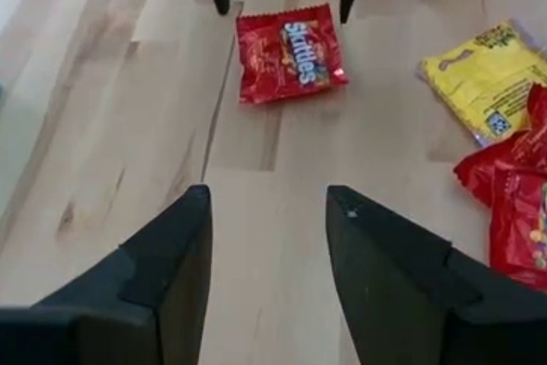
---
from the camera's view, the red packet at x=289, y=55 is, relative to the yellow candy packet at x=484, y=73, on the left.
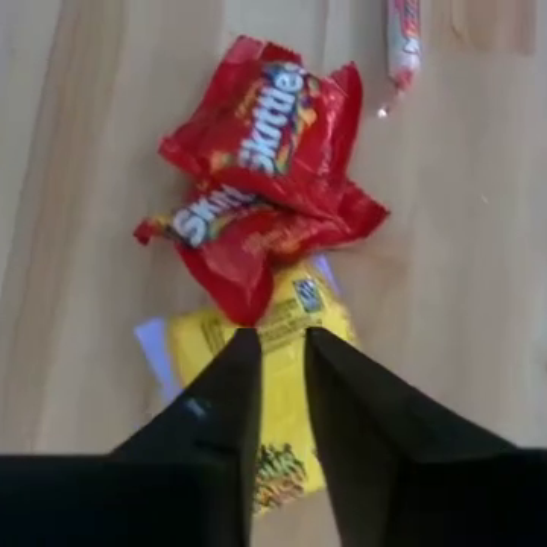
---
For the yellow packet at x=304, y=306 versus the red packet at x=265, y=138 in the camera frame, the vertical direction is down.
